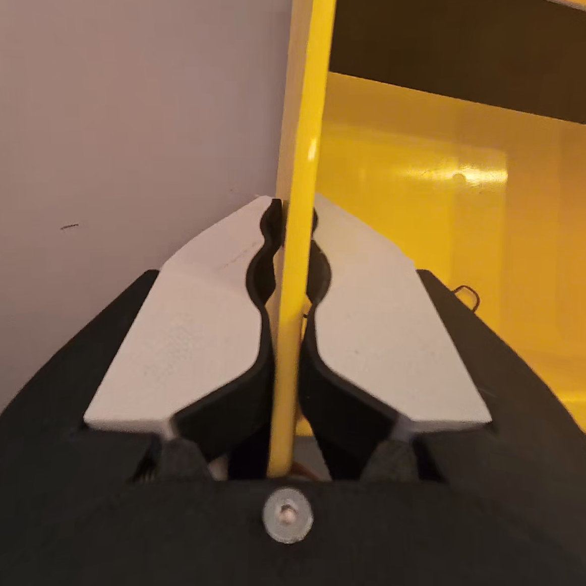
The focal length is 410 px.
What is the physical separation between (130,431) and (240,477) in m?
0.146

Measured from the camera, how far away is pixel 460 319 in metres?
0.082

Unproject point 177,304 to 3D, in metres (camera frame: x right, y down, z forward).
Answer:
(-0.024, 0.001, 0.086)

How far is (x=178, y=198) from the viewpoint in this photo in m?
0.207

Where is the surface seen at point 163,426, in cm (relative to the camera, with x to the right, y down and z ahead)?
(-2.0, 2.0, 6.6)

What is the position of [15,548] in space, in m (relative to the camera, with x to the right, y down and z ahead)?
(-0.034, 0.030, 0.054)

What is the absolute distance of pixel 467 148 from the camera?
0.192 metres

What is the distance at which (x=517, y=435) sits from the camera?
65 mm

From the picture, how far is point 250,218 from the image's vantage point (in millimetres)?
110

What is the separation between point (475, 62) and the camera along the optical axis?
159 mm

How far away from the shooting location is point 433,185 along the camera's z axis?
0.190 metres

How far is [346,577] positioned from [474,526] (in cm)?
1.6

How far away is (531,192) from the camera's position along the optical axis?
203 millimetres

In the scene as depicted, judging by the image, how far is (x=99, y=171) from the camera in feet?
0.662
